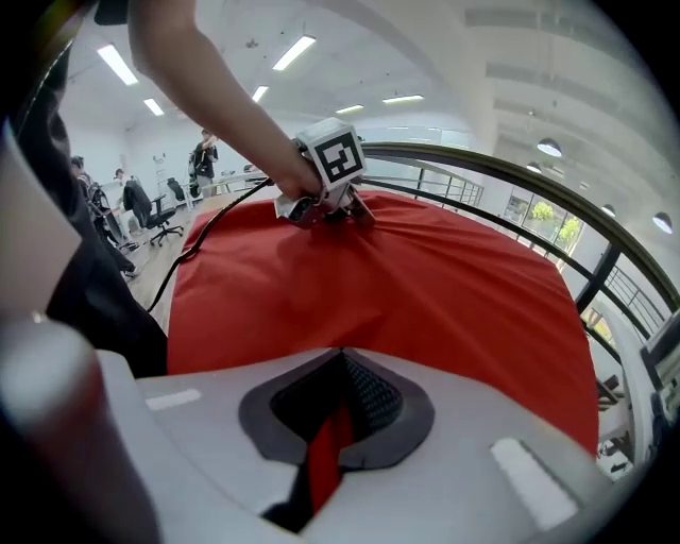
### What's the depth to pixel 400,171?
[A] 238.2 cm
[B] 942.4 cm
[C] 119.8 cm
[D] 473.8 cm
[D] 473.8 cm

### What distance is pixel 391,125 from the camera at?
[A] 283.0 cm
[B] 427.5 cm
[B] 427.5 cm

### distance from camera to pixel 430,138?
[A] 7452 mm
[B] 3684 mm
[B] 3684 mm

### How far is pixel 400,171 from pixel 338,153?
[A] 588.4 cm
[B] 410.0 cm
[A] 588.4 cm

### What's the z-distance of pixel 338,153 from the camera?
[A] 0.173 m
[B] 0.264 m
[A] 0.173 m

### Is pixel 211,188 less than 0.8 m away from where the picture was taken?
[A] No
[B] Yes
[A] No

